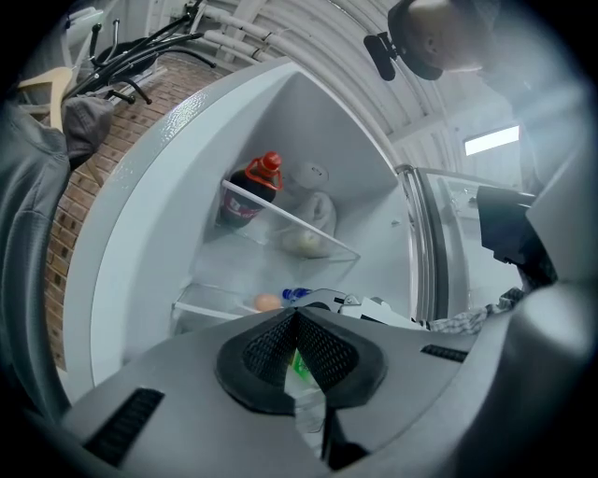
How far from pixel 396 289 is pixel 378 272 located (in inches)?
2.67

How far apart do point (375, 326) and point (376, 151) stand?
40.0cm

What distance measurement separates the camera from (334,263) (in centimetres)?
47.8

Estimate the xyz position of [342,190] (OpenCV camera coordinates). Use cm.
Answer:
(15.5, -15.9, 46.3)

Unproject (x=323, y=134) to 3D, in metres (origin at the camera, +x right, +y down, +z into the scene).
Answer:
(0.064, -0.250, 0.298)

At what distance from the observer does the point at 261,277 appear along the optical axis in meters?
0.496

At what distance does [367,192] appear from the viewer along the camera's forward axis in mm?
440

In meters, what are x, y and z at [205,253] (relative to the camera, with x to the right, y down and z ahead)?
(-0.295, 0.054, 0.401)

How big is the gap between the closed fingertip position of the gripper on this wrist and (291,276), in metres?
0.472

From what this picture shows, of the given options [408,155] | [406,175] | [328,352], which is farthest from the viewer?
[408,155]

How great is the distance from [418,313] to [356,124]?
445 mm

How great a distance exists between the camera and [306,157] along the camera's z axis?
366 millimetres

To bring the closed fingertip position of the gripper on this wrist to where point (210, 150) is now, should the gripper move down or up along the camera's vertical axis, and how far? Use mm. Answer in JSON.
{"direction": "up", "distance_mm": 126}

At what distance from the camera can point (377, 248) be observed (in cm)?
37.1

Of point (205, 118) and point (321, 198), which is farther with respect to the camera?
point (321, 198)

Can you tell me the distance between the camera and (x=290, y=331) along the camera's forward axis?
93 millimetres

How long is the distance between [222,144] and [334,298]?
22.4 centimetres

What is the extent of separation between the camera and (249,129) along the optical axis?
20.7 centimetres

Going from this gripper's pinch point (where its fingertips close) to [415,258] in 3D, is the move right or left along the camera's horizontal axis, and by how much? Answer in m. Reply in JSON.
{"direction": "right", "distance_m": 0.276}

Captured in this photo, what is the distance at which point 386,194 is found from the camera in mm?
402

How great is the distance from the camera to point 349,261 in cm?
42.9

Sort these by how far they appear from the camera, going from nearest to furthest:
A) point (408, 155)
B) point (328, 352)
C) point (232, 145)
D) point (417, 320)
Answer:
point (328, 352) < point (232, 145) < point (417, 320) < point (408, 155)

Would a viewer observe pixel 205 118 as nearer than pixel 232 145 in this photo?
Yes

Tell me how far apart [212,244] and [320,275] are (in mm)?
391

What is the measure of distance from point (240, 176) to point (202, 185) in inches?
5.28

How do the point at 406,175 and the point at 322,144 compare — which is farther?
the point at 406,175

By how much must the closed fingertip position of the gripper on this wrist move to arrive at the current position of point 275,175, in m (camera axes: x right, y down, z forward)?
(-0.048, -0.164, 0.128)
